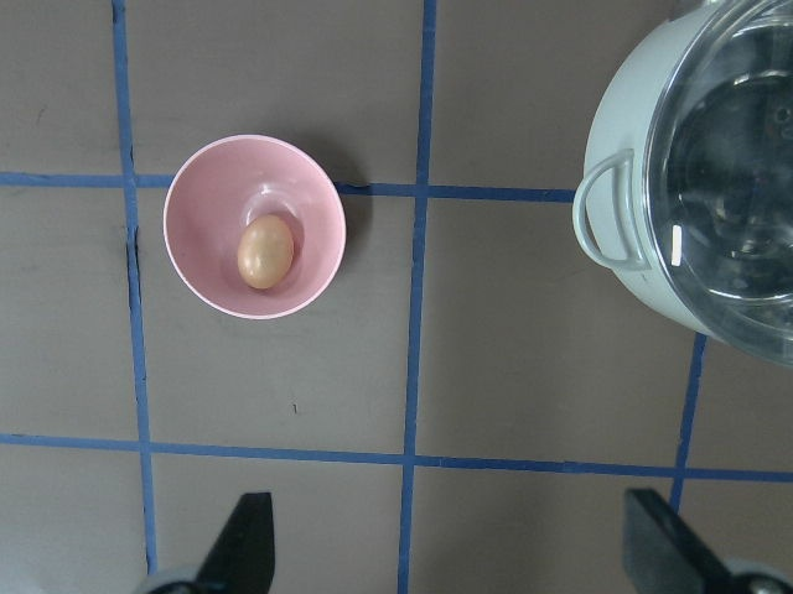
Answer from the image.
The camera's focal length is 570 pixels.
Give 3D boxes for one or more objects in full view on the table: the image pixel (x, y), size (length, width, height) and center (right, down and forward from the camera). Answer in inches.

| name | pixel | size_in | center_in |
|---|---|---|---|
| pink bowl | [233, 181] | [5.2, 5.0, 2.2] | [-4.1, -2.1, 17.6] |

